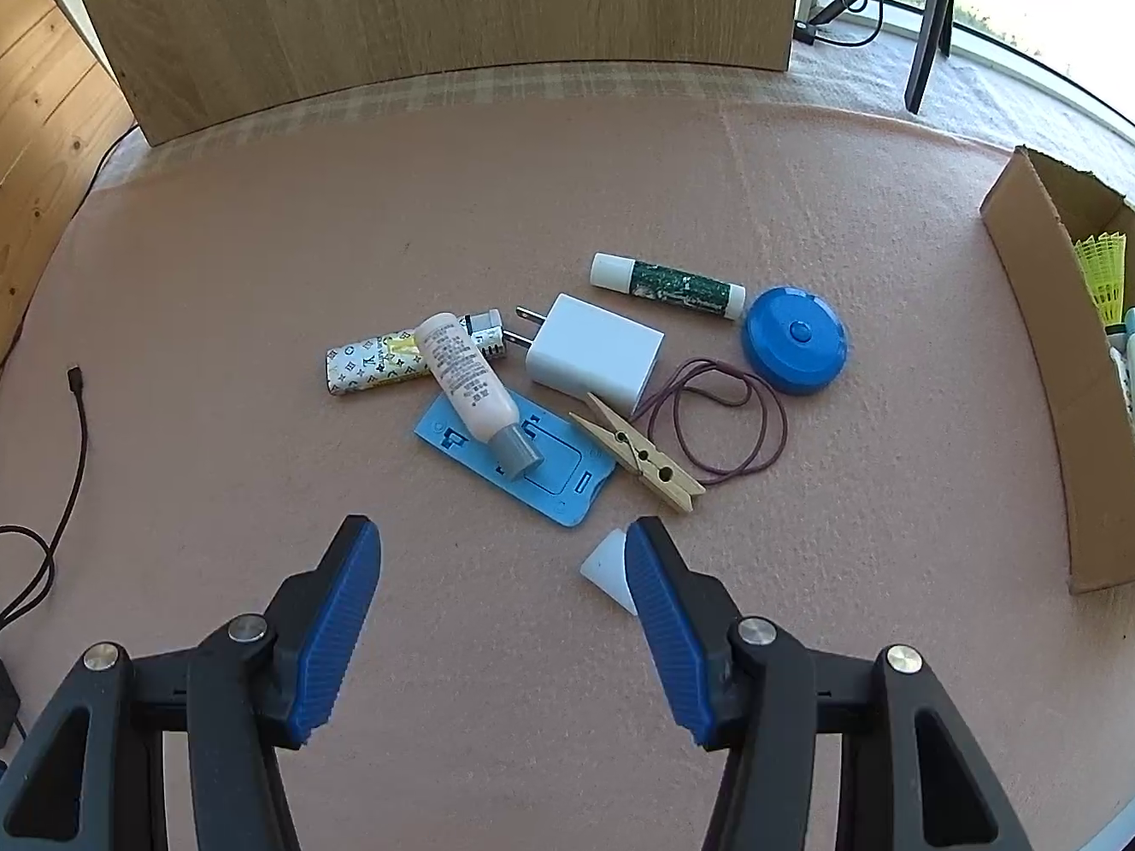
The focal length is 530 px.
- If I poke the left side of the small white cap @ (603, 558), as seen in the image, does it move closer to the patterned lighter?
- no
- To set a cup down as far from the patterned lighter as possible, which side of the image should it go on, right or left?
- right
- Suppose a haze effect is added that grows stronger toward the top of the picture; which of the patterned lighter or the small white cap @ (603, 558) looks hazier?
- the patterned lighter
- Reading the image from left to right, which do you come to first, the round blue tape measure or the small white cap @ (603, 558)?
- the small white cap
